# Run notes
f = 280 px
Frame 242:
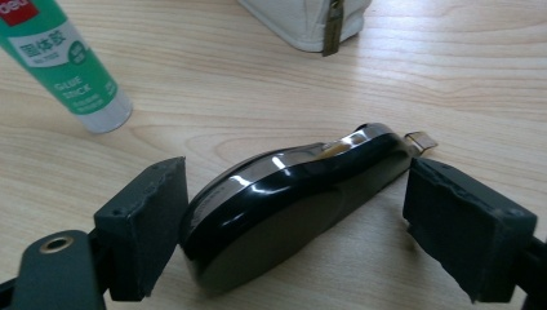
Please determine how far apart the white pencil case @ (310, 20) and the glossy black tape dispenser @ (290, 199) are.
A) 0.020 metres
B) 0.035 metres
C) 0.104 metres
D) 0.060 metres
C

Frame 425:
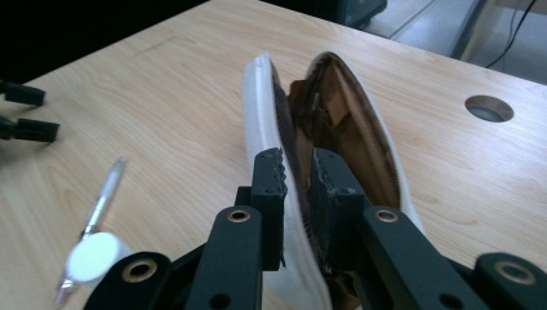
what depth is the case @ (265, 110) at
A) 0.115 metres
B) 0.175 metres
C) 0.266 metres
B

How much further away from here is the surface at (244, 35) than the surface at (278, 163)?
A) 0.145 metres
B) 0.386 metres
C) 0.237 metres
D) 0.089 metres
B

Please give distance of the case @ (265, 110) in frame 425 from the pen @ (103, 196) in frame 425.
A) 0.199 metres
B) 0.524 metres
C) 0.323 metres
A

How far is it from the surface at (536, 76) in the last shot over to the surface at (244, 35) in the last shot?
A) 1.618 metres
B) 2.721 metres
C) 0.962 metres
A

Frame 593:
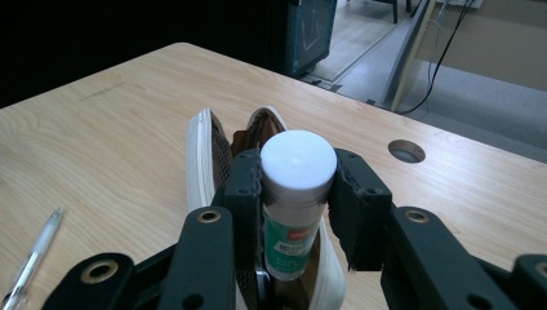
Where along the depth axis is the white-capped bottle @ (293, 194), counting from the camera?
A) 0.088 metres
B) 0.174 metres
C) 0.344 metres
A

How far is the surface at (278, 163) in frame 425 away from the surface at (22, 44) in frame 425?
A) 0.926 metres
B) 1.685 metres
A

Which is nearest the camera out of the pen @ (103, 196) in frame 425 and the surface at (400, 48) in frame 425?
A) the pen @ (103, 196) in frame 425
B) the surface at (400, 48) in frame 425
A

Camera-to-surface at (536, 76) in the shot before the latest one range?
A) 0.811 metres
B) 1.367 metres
B

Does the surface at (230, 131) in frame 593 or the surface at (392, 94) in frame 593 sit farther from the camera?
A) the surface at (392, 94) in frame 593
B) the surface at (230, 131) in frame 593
A

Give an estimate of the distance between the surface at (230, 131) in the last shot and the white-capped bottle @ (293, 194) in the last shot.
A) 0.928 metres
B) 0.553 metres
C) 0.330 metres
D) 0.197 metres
C

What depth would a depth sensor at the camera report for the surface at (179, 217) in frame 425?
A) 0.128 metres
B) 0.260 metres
B

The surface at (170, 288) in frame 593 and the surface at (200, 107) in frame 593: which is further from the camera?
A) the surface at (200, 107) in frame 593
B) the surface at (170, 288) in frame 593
A

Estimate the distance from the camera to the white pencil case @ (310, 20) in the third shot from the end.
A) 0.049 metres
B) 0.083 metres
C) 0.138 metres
C

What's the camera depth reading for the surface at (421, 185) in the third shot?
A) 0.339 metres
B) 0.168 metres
A

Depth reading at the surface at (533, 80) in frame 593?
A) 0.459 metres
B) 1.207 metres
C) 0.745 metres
B

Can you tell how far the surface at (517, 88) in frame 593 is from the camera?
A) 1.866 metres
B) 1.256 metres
A

